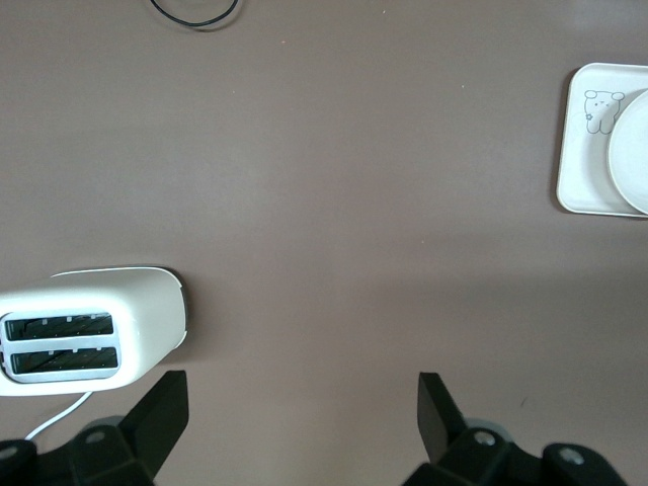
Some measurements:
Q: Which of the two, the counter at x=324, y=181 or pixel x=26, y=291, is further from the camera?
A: the counter at x=324, y=181
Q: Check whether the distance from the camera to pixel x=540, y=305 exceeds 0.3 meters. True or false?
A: true
